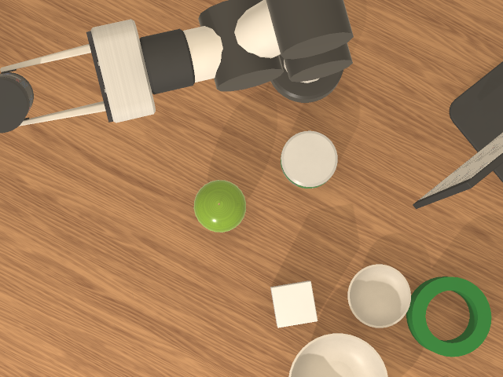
Q: Need depth of the bottle at (14, 100) from the camera. Measure in feet.
A: 3.2 feet
Q: Need depth of the bowl at (379, 296) from the camera. Measure in feet.
A: 4.3 feet
Q: Need depth of the spot at pixel (357, 290) from the camera. Measure in feet.
A: 4.3 feet
Q: Need depth of the can at (309, 159) from the camera. Measure in feet.
A: 4.2 feet
Q: Need depth of the spot at pixel (222, 182) from the camera. Measure in feet.
A: 4.2 feet
Q: Need depth of the spot at pixel (331, 19) from the camera. Measure in feet.
A: 3.2 feet
Q: What depth would a depth sensor at the camera report for the spot at pixel (143, 257) (feet)?
A: 4.3 feet
